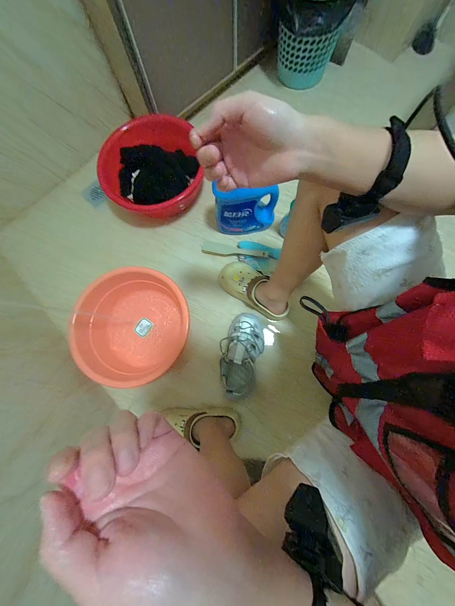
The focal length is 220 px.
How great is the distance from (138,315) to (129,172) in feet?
1.608

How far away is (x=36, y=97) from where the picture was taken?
0.638m

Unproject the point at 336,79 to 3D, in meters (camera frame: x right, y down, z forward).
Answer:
(0.450, -0.921, 0.894)

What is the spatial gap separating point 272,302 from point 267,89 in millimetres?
911

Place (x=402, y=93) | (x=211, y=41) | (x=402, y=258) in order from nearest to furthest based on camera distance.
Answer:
(x=402, y=258)
(x=211, y=41)
(x=402, y=93)

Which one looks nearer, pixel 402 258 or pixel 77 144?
pixel 402 258

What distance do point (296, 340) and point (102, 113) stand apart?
1.034m

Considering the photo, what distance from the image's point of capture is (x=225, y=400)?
0.656 meters

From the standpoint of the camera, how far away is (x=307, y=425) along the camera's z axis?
0.623m

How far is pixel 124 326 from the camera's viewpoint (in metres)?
0.723

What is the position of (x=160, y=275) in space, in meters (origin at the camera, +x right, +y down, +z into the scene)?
(-0.198, -0.083, 0.645)

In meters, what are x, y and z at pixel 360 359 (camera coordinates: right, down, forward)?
(0.201, 0.086, 0.328)

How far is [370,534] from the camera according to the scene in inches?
9.76

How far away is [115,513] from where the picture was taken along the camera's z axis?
13.2 cm

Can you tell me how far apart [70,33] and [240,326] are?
93.5cm

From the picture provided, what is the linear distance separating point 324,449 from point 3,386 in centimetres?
60.9

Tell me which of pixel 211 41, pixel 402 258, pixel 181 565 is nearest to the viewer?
pixel 181 565

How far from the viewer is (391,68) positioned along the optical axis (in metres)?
0.883

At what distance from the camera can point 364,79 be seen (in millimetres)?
929

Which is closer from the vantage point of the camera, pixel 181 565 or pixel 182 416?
pixel 181 565

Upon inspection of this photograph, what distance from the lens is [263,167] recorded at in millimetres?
234

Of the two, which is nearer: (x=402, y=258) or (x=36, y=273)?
(x=402, y=258)
